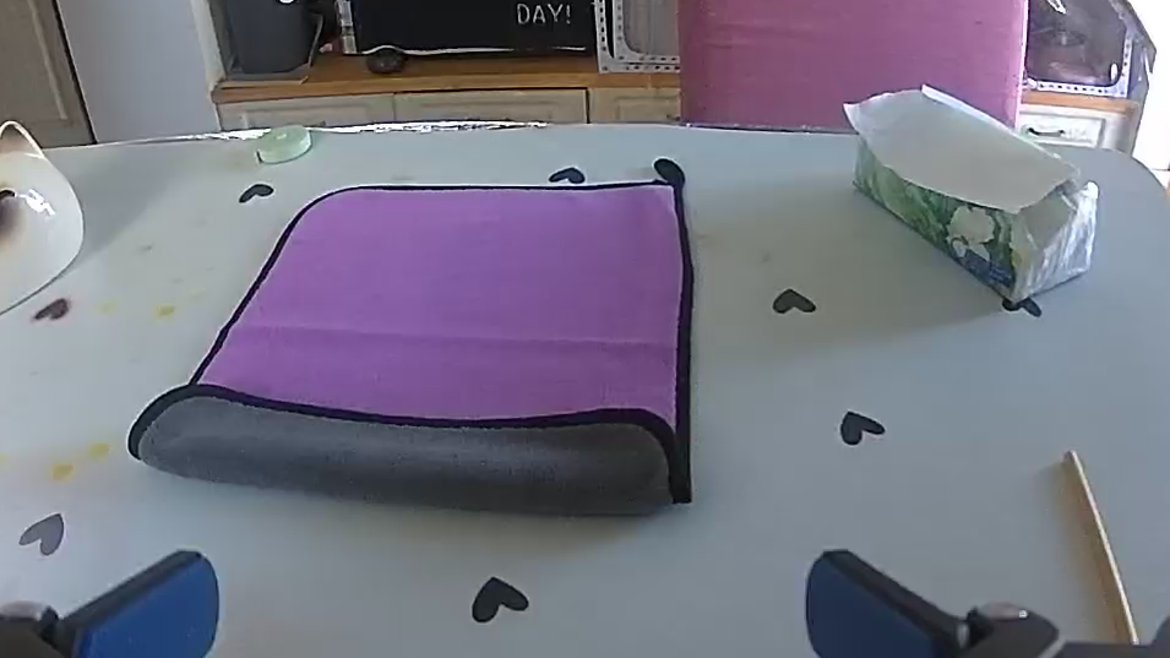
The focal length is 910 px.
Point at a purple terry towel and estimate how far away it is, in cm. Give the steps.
Pixel: (483, 348)
Opposite edges: (216, 341), (687, 347)
Size in pixels = √((687 - 216)² + (347 - 341)²) = 471 px
Real size ≈ 29.2 cm
Distance = focal length × real size / size in pixels = 910 × 29.2 / 471 = 56.4 cm
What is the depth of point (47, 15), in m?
2.189
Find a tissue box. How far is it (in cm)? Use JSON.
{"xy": [959, 177], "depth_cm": 54.1}
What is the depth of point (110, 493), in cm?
46.5
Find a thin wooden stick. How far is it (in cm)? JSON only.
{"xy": [1122, 608], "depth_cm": 34.1}
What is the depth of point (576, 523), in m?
0.431
